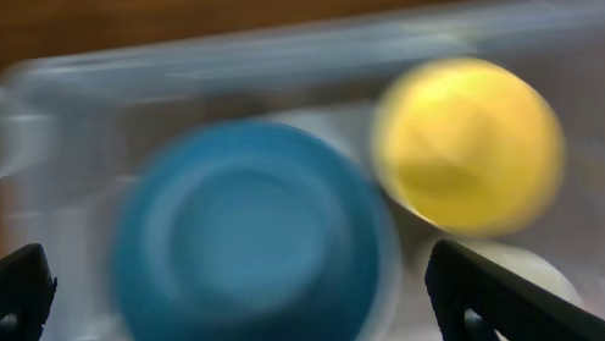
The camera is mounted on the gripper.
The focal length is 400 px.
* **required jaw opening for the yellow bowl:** 12.0 cm
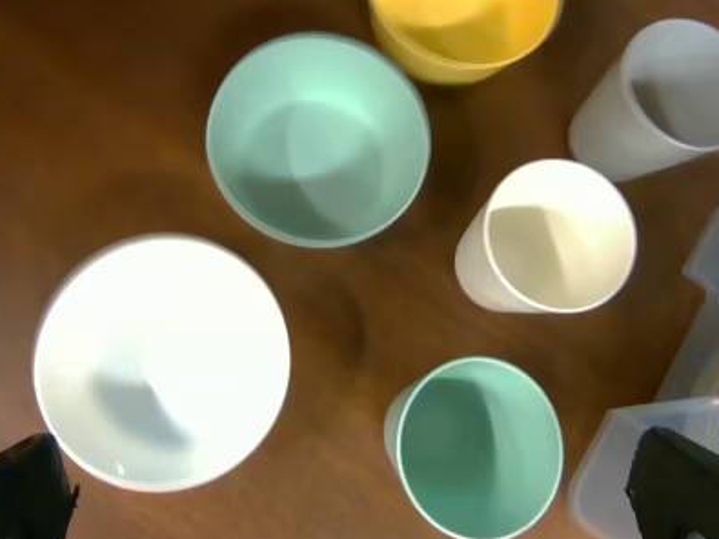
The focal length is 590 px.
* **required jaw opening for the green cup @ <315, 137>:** 12.0 cm
